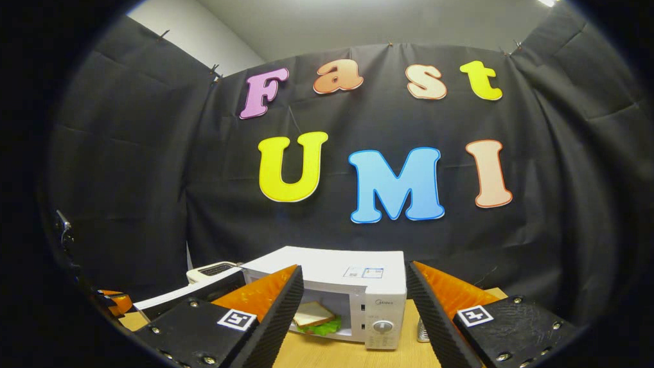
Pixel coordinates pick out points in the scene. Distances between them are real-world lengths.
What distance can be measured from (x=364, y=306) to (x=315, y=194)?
0.501 metres

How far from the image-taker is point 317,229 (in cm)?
75.2

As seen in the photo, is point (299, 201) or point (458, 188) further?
point (299, 201)

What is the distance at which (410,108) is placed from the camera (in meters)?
0.728

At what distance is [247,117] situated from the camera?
930mm

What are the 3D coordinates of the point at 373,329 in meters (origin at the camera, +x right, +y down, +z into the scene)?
(0.083, 0.344, 0.320)

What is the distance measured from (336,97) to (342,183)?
429mm

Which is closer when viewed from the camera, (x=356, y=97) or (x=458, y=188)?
(x=458, y=188)

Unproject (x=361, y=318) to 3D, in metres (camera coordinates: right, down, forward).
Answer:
(0.060, 0.319, 0.341)

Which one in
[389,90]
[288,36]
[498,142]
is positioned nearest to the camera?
[498,142]

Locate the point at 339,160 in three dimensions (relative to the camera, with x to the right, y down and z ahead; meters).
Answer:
(0.047, -0.099, 0.773)

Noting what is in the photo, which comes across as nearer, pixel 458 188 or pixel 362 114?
pixel 458 188

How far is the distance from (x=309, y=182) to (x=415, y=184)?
39.5cm

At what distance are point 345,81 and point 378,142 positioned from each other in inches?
15.02

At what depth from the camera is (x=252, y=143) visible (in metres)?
0.896

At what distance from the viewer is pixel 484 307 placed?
2.24 inches

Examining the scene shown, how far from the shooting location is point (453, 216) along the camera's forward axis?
0.620m

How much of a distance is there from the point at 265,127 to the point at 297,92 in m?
0.243

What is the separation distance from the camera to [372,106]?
0.774 meters

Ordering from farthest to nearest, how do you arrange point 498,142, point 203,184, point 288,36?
point 288,36 > point 203,184 > point 498,142

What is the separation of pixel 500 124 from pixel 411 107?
40.4 cm

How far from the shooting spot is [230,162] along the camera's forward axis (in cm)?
91.4

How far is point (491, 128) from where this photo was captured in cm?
61.1
